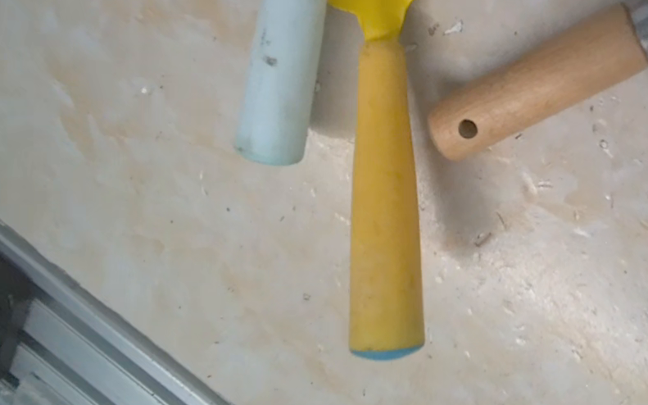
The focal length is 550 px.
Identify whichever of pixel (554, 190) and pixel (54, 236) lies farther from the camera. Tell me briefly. Between pixel (554, 190) and pixel (54, 236), the one lying at greater depth is pixel (54, 236).
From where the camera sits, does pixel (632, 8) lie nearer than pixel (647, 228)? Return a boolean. true
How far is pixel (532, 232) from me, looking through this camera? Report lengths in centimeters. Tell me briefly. The z-distance from the camera to pixel (532, 232) is 20.9 centimeters.
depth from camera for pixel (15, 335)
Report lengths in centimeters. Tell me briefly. Pixel (15, 335) lies at roughly 37.8 centimeters from the camera.
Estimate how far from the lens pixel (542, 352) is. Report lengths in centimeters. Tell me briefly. In camera coordinates, pixel (542, 352) has a depth of 22.2 centimeters.
